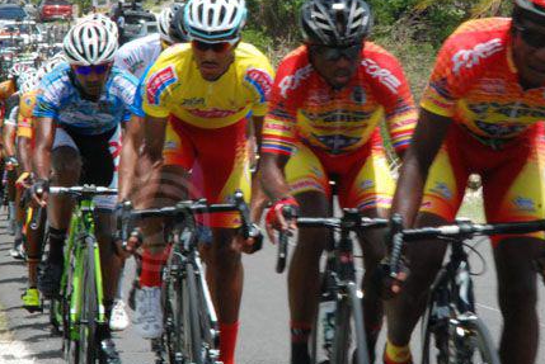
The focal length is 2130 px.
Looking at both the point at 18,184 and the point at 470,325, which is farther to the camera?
the point at 18,184

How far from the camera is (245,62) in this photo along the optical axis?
11.8 m

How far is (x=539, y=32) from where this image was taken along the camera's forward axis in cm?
794

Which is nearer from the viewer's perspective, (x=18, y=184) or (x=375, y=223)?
(x=375, y=223)

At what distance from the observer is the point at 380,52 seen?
34.3 feet

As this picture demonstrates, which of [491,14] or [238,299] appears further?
[491,14]

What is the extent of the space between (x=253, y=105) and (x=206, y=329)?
286cm

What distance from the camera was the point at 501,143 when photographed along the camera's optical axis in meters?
9.32

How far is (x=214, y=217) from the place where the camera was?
460 inches

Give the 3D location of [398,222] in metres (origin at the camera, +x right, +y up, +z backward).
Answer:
(0.47, -0.15, -7.95)

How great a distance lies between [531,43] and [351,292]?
1.63 metres

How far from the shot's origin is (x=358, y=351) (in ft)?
28.8

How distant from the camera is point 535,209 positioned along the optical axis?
928cm

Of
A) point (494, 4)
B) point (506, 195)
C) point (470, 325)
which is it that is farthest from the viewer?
point (494, 4)

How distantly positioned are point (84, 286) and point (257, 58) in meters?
1.80

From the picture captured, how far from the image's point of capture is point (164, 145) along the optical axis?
1235 centimetres

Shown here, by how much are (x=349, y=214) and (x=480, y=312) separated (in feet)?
26.4

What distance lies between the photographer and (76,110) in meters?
14.9

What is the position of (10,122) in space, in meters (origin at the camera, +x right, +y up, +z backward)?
(-2.78, 0.63, -22.71)

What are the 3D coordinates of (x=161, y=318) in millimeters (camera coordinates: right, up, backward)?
(-588, -731, -11384)

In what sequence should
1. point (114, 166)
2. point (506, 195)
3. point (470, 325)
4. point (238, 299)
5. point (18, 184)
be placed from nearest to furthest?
point (470, 325) < point (506, 195) < point (238, 299) < point (114, 166) < point (18, 184)

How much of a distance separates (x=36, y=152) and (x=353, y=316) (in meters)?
6.08

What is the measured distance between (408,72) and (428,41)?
46.0ft
